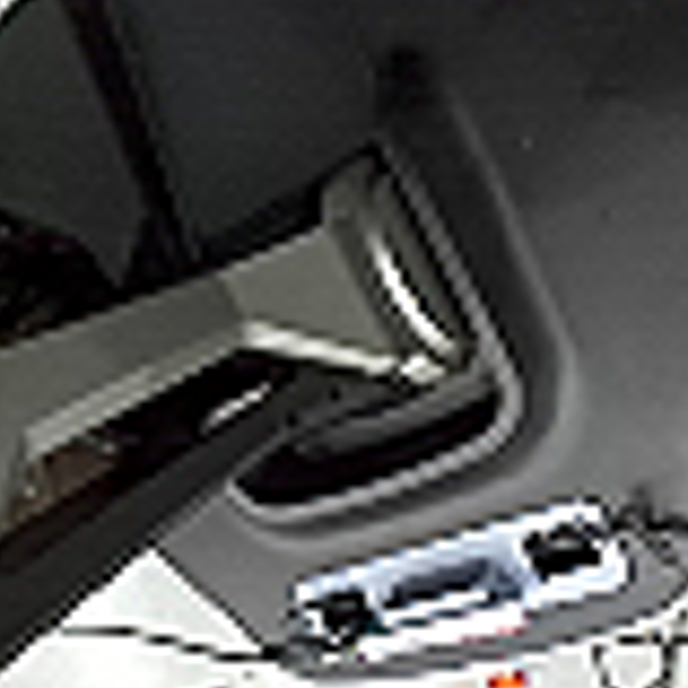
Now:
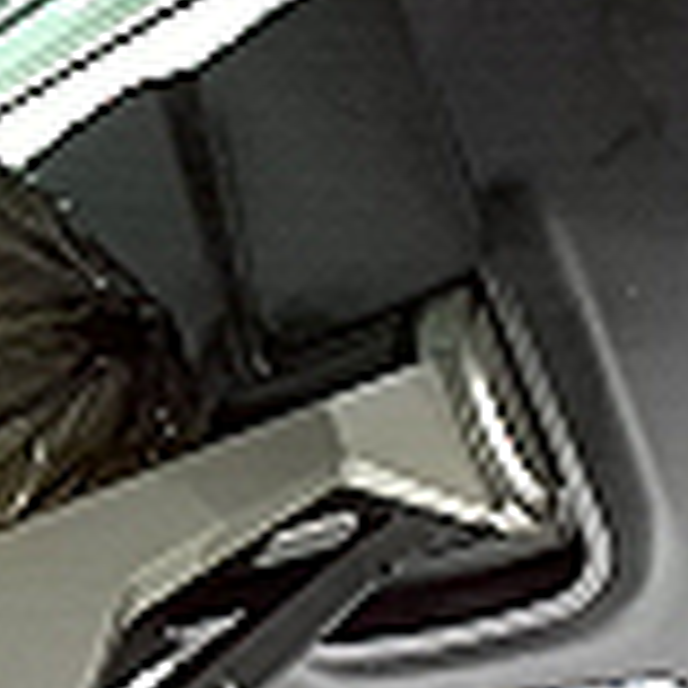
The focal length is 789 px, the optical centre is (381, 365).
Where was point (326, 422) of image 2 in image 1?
[222, 290]
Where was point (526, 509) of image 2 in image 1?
[438, 361]
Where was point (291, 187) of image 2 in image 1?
[198, 76]
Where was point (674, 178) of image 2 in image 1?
[555, 26]
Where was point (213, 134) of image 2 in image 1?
[117, 30]
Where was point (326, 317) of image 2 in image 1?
[246, 202]
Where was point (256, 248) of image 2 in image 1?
[173, 141]
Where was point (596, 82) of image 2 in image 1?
out of view
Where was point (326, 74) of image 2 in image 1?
out of view
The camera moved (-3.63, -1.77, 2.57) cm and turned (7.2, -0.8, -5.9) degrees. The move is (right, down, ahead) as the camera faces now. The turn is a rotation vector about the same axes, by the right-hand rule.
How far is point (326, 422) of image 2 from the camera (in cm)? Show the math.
Same point in image 1: (222, 290)
Lens distortion: small
Without the rotation = (222, 290) rotated by (-7.2, 0.8, 5.9) degrees = (238, 374)
Disparity in x = 238 - 326 = -88 px
Pixels from centre = 238 - 381 = -143 px
Depth = (focal length × move right - pixels from centre × move ahead) / disparity = (789 × (-3.63) - (-143) × 2.57) / (-88) = (-2864.07 - (-367.51)) / (-88) = -2496.56 / (-88) = 28.4 cm
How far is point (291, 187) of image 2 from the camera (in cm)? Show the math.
Same point in image 1: (198, 76)
Lens distortion: small
Without the rotation = (198, 76) rotated by (-7.2, 0.8, 5.9) degrees = (241, 169)
Disparity in x = 241 - 291 = -50 px
Pixels from centre = 241 - 381 = -140 px
Depth = (focal length × move right - pixels from centre × move ahead) / disparity = (789 × (-3.63) - (-140) × 2.57) / (-50) = (-2864.07 - (-359.8)) / (-50) = -2504.27 / (-50) = 50.1 cm
